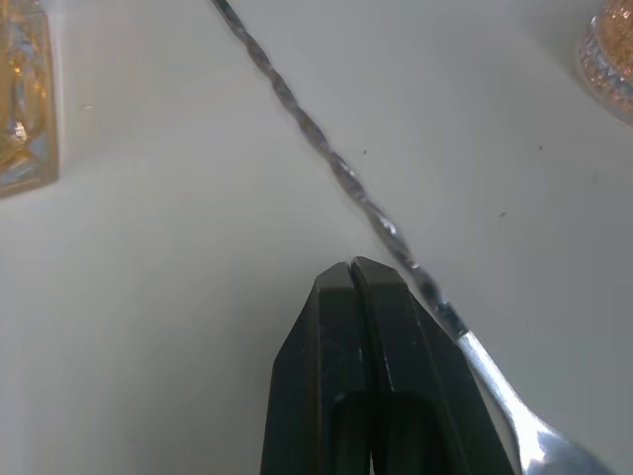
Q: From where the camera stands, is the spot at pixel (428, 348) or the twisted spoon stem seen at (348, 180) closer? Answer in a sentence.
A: The closer one is the spot at pixel (428, 348).
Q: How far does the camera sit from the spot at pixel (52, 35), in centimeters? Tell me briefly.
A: 15.1 cm from the camera.
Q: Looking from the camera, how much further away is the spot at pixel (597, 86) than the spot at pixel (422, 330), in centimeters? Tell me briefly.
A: Looks like 6.2 cm.
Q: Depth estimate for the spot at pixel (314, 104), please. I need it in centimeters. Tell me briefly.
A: 12.7 cm, roughly.
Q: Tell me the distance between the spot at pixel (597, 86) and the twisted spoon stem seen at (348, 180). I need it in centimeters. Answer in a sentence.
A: It comes to 9.1 cm.
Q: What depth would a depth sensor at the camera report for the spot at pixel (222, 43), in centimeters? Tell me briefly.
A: Estimated at 14.3 cm.
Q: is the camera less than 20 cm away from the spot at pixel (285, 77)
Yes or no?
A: yes
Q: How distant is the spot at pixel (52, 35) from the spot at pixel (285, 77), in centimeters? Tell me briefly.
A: Estimated: 10.0 cm.
